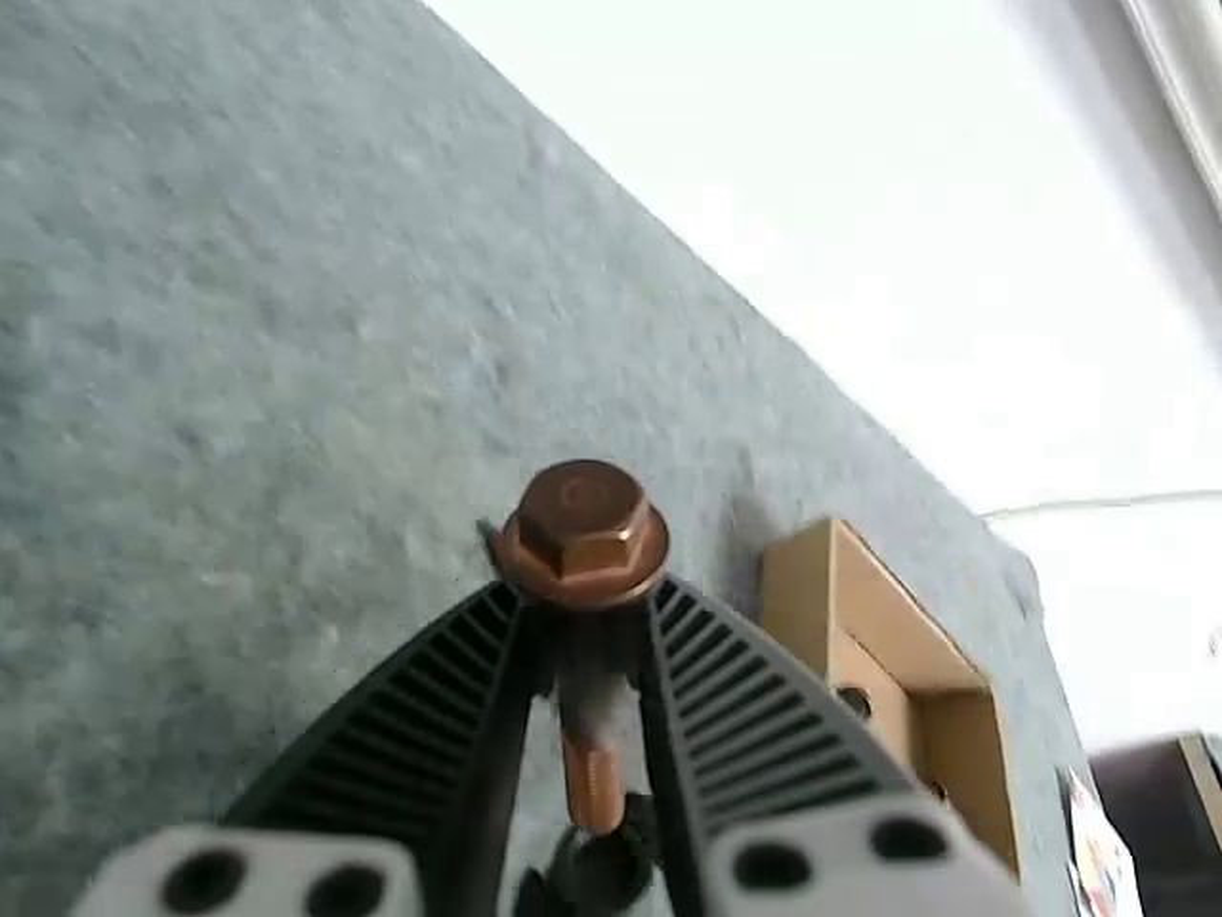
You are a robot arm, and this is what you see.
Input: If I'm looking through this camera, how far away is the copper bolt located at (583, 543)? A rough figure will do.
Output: Around 11 centimetres.
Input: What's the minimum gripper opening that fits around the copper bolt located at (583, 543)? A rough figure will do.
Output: Around 2 centimetres.
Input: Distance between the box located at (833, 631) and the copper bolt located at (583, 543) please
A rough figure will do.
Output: Around 28 centimetres.
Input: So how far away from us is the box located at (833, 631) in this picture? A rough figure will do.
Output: Around 36 centimetres.
